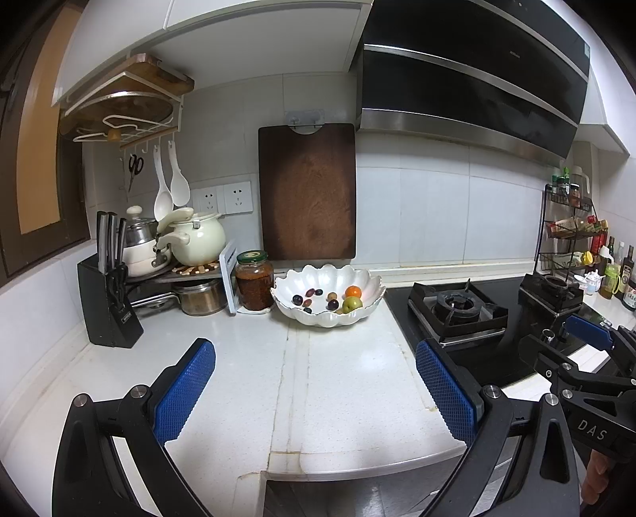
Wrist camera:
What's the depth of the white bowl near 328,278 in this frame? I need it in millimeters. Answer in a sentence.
The distance between the lens and the white bowl near 328,278 is 732 mm.
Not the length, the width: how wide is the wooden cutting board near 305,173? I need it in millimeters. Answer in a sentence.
Measured across, the wooden cutting board near 305,173 comes to 266 mm.
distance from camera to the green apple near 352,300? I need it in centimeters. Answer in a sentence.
From the viewpoint of this photo, the green apple near 352,300 is 57 cm away.
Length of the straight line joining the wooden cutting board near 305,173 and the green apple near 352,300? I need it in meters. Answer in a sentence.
The direct distance between the wooden cutting board near 305,173 and the green apple near 352,300 works out to 0.36 m.
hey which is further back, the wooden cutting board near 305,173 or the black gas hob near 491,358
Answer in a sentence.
Of the wooden cutting board near 305,173 and the black gas hob near 491,358, the camera is farther from the wooden cutting board.
